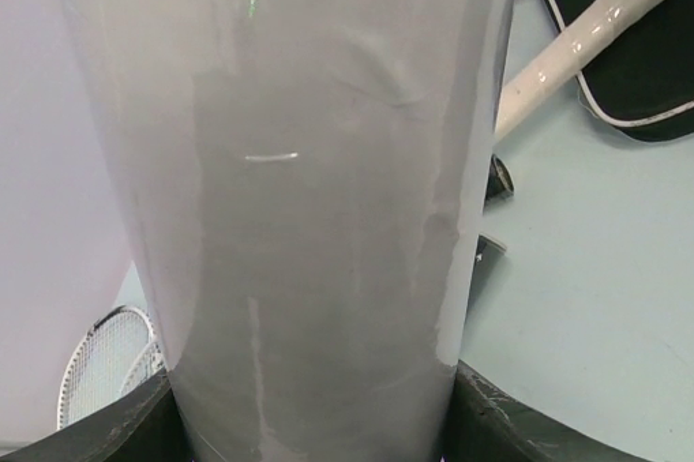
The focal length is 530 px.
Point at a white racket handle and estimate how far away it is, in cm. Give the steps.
Pixel: (616, 11)
Opposite edges: (561, 33), (587, 63)
Span in the image = sqrt((587 - 561)**2 + (63 - 33)**2) = 40 px
Real span ~ 2.5 cm
Depth = focal length * real span / span in the image = 530 * 2.5 / 40 = 33.1 cm
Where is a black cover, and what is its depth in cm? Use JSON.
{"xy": [681, 74], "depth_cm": 29.6}
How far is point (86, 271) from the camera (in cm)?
69.4
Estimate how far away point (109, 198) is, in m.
0.67
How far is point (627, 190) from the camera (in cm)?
31.8
